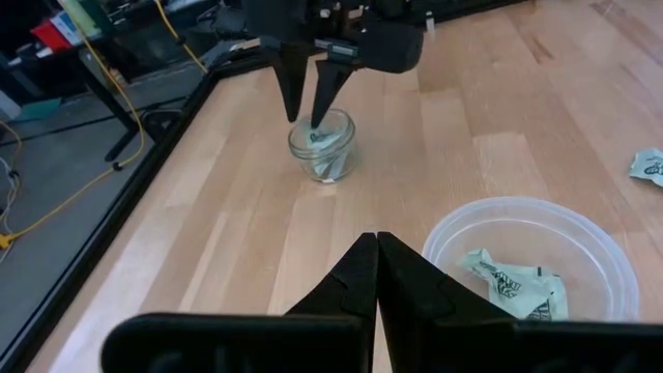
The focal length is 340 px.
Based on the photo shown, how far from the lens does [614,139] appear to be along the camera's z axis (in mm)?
291

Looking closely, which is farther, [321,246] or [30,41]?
[30,41]

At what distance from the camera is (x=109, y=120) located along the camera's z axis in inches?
129.62

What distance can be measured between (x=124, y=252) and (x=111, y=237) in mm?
39

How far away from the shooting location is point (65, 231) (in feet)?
6.985

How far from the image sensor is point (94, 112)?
359.5 centimetres

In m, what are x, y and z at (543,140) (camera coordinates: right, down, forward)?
(0.197, -0.047, 0.314)

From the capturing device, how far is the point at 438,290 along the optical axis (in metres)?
0.066

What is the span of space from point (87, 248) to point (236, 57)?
45.9 cm

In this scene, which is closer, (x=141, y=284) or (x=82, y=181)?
(x=141, y=284)

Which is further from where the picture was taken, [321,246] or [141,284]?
[141,284]

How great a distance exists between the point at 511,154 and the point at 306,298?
0.308 metres

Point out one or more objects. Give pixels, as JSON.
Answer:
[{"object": "clear glass cup", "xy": [323, 152]}]

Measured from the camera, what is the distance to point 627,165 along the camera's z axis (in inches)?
10.62

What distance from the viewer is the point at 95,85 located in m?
2.651

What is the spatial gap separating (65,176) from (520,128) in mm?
3362

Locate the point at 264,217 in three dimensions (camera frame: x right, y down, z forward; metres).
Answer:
(-0.074, 0.028, 0.356)

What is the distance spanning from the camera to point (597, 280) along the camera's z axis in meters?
0.181
